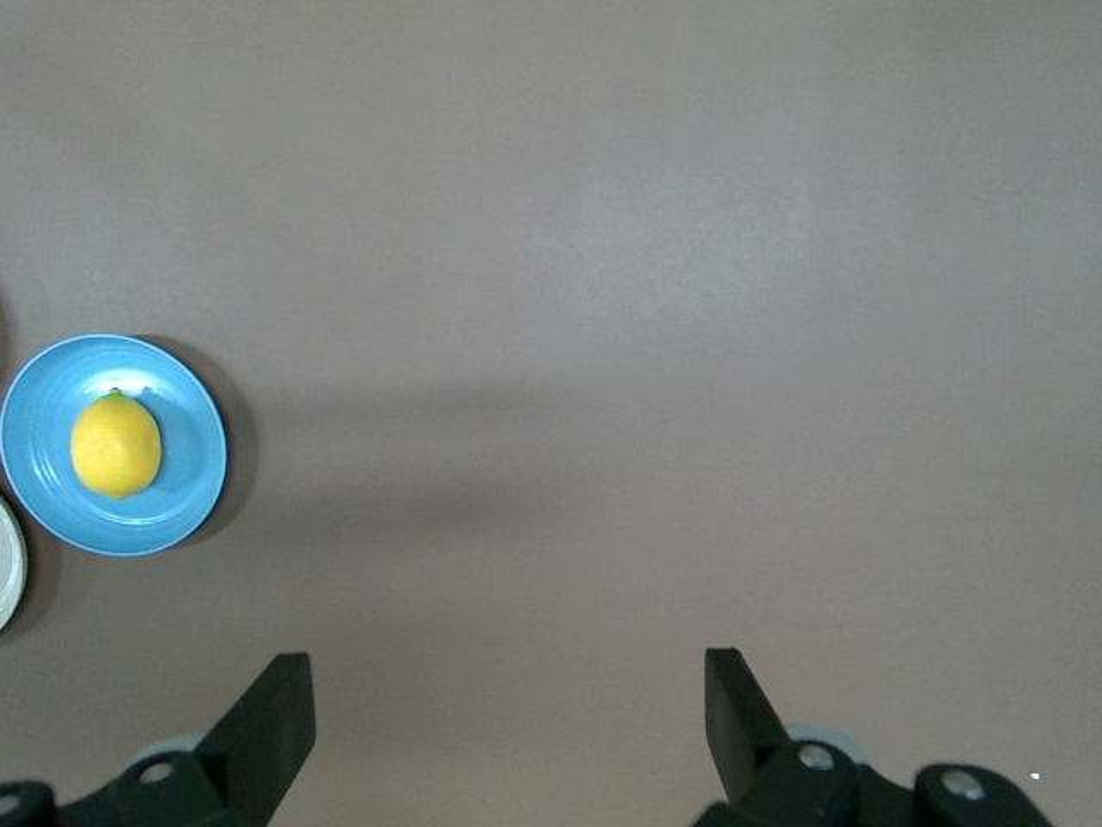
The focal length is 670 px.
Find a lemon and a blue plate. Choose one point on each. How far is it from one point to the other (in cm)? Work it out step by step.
Lemon: pixel (116, 438), depth ≈ 55.7 cm
Blue plate: pixel (74, 371), depth ≈ 59.1 cm
Offset across the image ≈ 8.4 cm
Depth offset = 59.1 − 55.7 = 3.4 cm
Straight-line distance = √(offset across the image² + depth offset²) = √(8.4² + 3.4²) = 9.1 cm
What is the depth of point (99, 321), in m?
0.592
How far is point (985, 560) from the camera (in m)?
0.610
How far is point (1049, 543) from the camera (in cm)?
60.6
